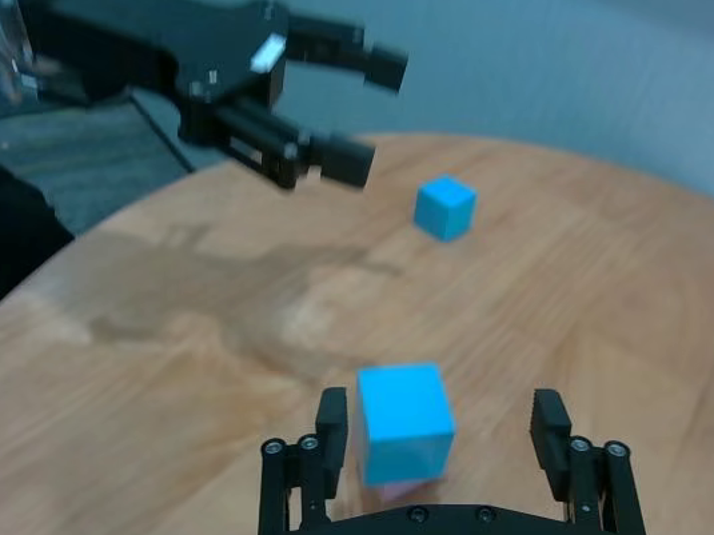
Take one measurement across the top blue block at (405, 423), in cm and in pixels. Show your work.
Actual size ≈ 4.4 cm
Edge pixels: (402, 364), (410, 484)
Size in pixels = √((410 - 402)² + (484 - 364)²) = 120 px
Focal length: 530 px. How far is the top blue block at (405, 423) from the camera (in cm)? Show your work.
Depth = focal length × actual size / size in pixels = 530 × 4.4 / 120 = 19.4 cm
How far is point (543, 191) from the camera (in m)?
0.45
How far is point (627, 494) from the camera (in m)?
0.13
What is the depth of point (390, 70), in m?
0.25
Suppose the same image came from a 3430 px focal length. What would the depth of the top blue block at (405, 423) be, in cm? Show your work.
Depth = focal length × actual size / size in pixels = 3430 × 4.4 / 120 = 125.8 cm
